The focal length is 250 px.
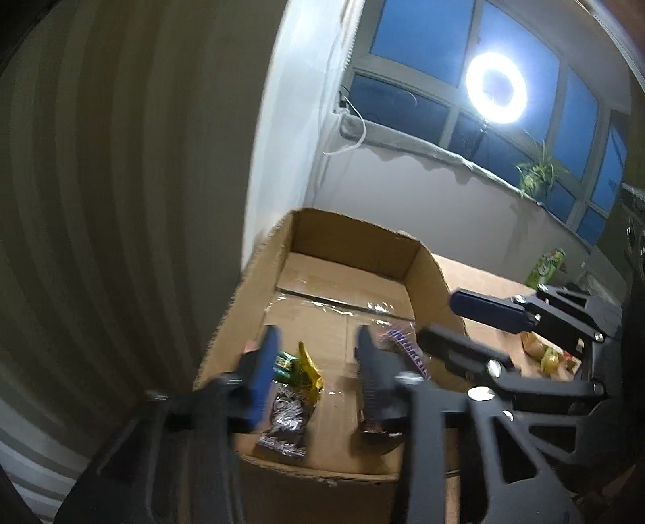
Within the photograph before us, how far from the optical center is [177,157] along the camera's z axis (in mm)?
122

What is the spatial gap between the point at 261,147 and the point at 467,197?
2.742 ft

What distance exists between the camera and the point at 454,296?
5.49 inches

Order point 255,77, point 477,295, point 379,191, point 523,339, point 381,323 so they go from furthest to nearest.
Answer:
point 379,191 → point 523,339 → point 381,323 → point 477,295 → point 255,77

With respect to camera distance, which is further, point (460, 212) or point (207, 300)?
point (460, 212)

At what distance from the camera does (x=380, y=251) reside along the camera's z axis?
29.5 cm

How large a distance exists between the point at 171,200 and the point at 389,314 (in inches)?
8.94

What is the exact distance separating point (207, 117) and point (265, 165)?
0.077 meters

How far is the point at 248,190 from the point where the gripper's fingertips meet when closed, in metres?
0.088

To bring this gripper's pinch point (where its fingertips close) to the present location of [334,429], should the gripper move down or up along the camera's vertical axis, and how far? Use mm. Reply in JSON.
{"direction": "down", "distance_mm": 74}

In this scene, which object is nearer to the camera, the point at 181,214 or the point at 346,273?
the point at 181,214

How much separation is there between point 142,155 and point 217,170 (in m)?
0.063

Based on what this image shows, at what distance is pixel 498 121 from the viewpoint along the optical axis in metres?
0.606

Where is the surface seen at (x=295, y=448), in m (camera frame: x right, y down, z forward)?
(-0.013, 0.110, 0.121)

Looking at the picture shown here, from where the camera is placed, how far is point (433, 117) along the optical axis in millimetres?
1190

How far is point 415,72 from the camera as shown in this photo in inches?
40.56

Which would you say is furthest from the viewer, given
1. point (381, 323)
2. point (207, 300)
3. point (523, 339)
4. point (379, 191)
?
point (379, 191)

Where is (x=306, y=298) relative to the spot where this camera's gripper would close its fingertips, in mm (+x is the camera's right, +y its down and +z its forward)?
(-11, -5, 115)

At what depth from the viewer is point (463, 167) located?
676mm

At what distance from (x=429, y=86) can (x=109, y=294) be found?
5.449 ft

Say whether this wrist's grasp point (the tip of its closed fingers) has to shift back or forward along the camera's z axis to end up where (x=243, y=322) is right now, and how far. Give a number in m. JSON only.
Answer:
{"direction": "forward", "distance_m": 0.029}

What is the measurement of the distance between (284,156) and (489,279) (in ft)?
1.399

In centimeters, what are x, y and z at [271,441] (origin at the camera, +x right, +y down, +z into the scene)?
(-2.8, 10.4, 12.1)

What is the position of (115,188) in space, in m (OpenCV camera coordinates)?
(-0.154, -0.061, 0.135)

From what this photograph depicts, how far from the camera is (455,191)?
0.724 metres

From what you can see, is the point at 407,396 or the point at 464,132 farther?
the point at 464,132

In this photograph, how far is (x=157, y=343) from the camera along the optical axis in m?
0.241
